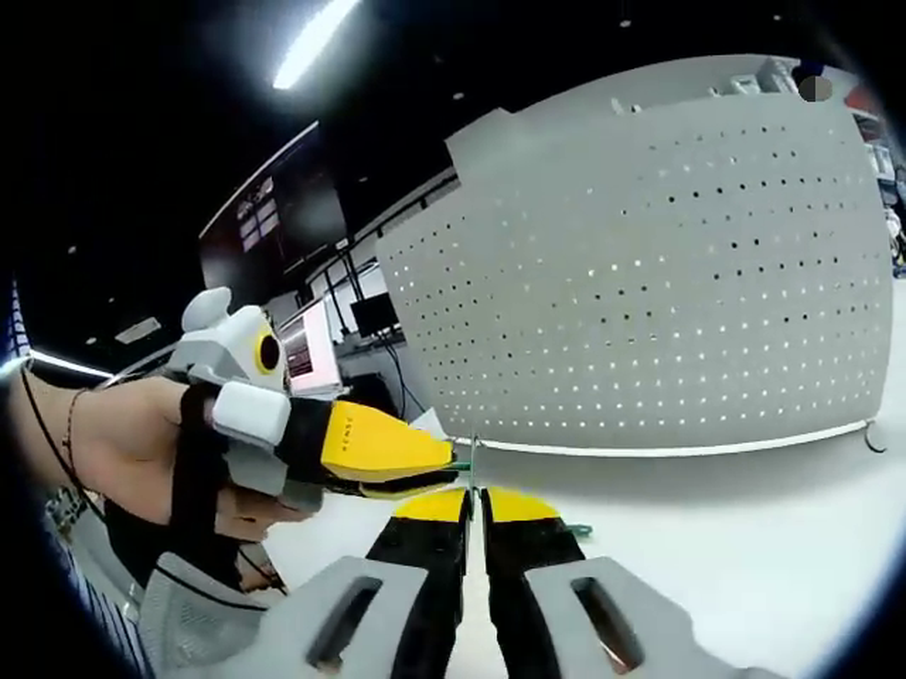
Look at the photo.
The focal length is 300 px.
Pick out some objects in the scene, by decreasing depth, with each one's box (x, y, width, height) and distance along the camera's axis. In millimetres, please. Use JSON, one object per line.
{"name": "black monitor", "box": [351, 293, 48, 45], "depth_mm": 2868}
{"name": "black monitor", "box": [200, 209, 83, 101], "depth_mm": 619}
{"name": "black monitor", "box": [273, 158, 74, 112], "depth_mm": 552}

